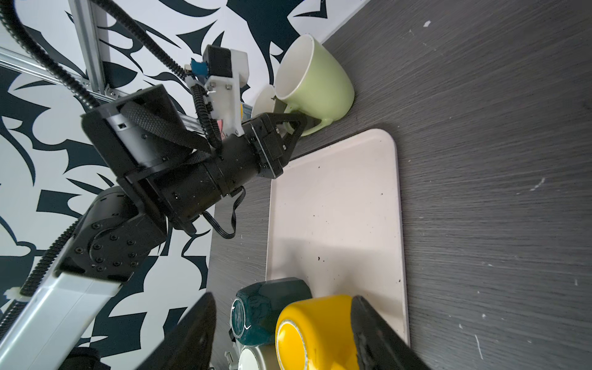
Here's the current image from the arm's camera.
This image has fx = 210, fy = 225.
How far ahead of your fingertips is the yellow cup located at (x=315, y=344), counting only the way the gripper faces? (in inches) 2.1
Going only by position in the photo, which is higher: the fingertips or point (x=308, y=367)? The fingertips
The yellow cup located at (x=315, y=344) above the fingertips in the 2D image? No
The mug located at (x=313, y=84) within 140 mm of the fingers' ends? No
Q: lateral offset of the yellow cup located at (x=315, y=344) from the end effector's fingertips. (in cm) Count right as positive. 2.9
